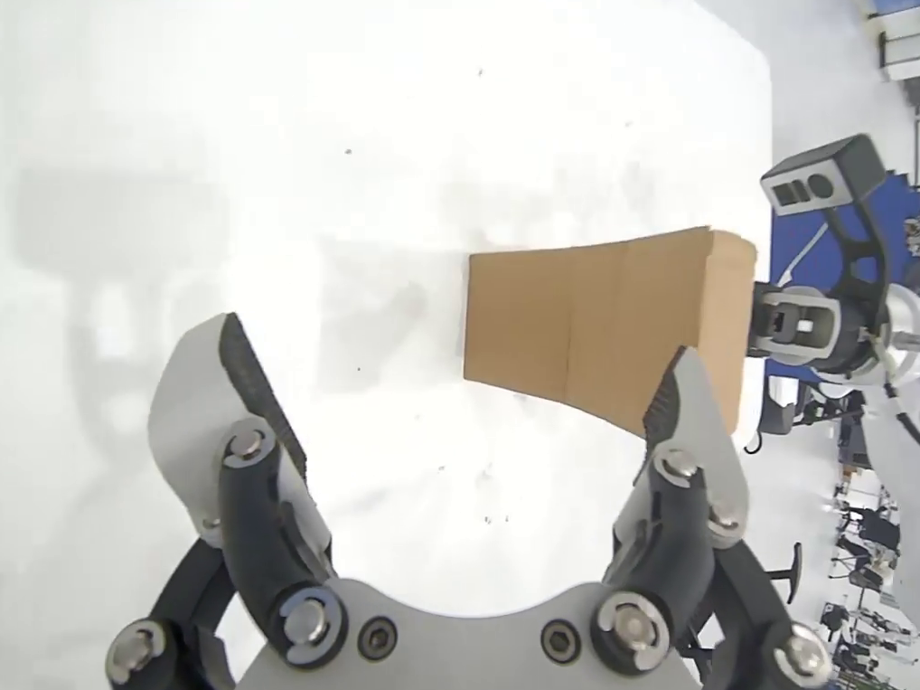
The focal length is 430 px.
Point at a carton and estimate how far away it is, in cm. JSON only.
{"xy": [598, 319], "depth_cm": 20.6}
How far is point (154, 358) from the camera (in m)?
0.164
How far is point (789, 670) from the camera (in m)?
0.062
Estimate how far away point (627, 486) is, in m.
0.443
